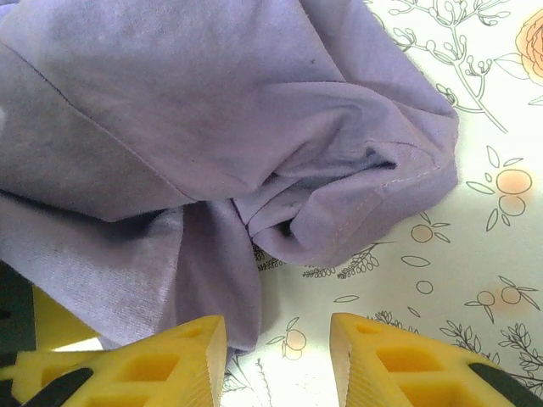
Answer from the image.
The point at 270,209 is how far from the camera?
14.4 centimeters
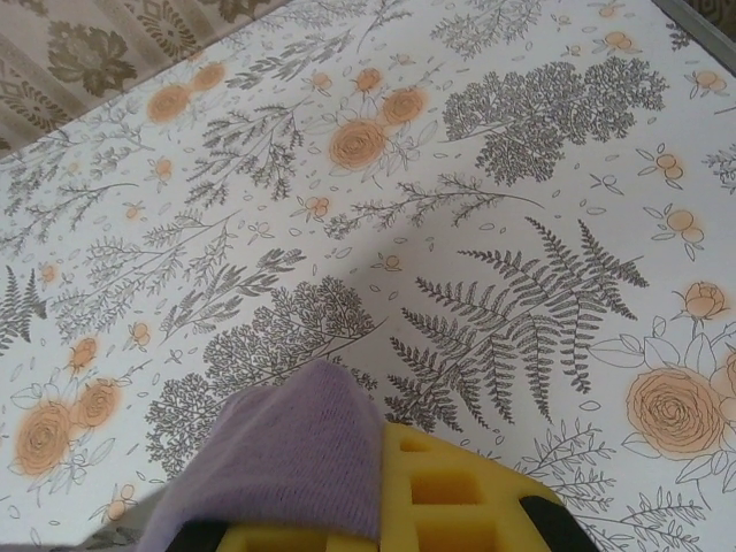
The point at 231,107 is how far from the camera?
35.2 centimeters
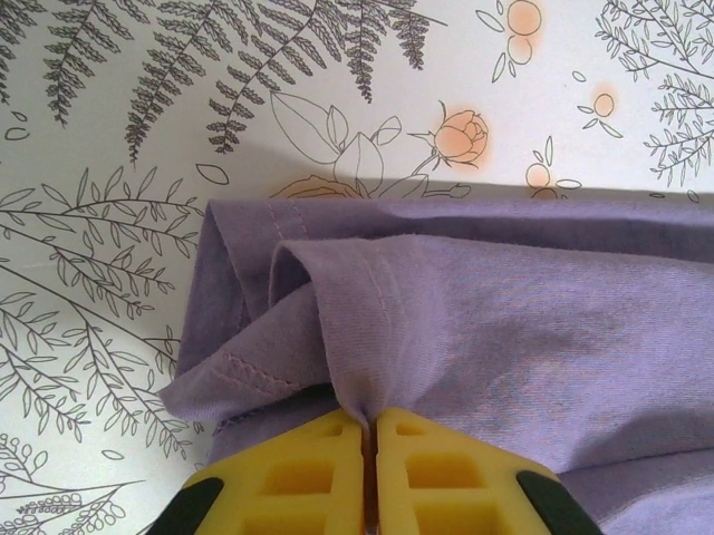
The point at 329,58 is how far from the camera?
12.4 centimeters
